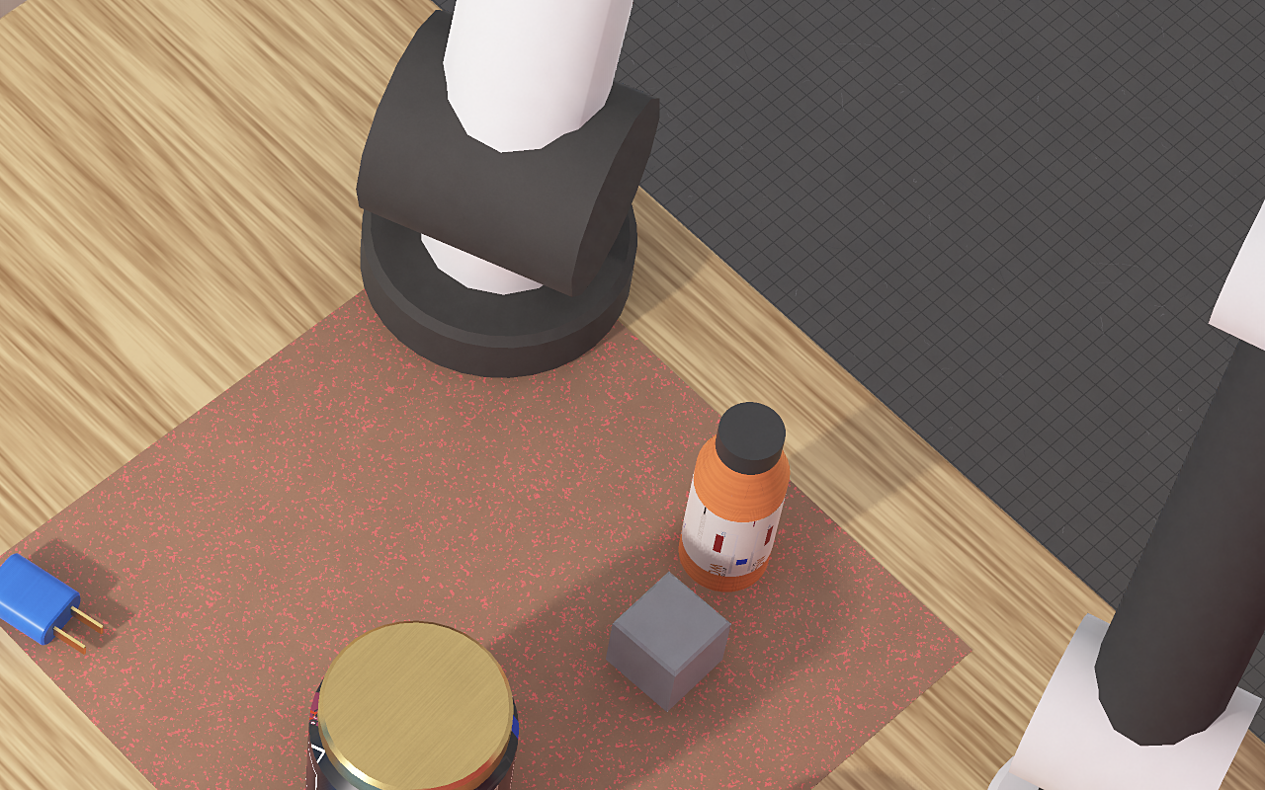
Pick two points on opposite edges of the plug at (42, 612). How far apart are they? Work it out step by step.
Real size ≈ 2.8 cm
Opposite edges: (28, 635), (62, 583)
Size in the image = √((62 - 28)² + (635 - 583)²) = 62 px
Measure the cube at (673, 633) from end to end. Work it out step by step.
Real size ≈ 5.0 cm
Opposite edges: (633, 681), (702, 600)
Size in the image = √((702 - 633)² + (681 - 600)²) = 106 px
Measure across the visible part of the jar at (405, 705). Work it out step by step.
Real size ≈ 8.6 cm
Opposite edges: (311, 705), (515, 705)
Size in the image = 515 - 311 = 204 px
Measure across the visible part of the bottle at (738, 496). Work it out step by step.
Real size ≈ 4.2 cm
Opposite edges: (691, 485), (782, 508)
Size in the image = √((782 - 691)² + (508 - 485)²) = 94 px
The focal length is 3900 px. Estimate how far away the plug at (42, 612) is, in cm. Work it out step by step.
Depth = focal length · real size / size in the image = 3900 · 2.8 / 62 = 176.1 cm
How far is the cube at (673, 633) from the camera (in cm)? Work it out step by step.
Depth = focal length · real size / size in the image = 3900 · 5.0 / 106 = 184.0 cm
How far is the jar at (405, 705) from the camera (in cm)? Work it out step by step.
Depth = focal length · real size / size in the image = 3900 · 8.6 / 204 = 164.4 cm
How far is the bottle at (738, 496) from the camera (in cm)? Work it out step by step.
Depth = focal length · real size / size in the image = 3900 · 4.2 / 94 = 174.3 cm
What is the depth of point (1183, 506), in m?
1.53
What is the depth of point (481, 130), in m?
1.75
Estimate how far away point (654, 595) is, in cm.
175.8
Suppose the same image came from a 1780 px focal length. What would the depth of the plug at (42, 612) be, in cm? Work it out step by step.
Depth = focal length · real size / size in the image = 1780 · 2.8 / 62 = 80.4 cm
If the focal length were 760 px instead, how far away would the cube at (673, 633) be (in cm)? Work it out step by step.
Depth = focal length · real size / size in the image = 760 · 5.0 / 106 = 35.8 cm
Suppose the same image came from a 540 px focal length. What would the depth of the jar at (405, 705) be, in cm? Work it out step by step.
Depth = focal length · real size / size in the image = 540 · 8.6 / 204 = 22.8 cm
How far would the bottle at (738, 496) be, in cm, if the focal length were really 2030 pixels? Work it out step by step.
Depth = focal length · real size / size in the image = 2030 · 4.2 / 94 = 90.7 cm
